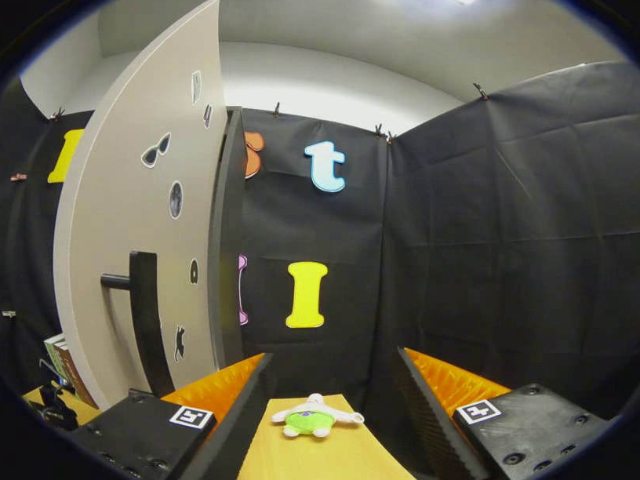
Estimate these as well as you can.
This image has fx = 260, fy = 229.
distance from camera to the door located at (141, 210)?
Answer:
approximately 160 mm
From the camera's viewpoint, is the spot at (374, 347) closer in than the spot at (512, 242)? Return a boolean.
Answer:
false
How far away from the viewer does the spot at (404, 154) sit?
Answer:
approximately 1000 mm
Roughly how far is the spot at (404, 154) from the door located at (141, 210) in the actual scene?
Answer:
approximately 1056 mm
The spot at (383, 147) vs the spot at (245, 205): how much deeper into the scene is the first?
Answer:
approximately 210 mm
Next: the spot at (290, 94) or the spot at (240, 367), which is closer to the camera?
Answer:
the spot at (240, 367)
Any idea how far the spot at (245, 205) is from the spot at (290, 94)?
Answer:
approximately 724 mm
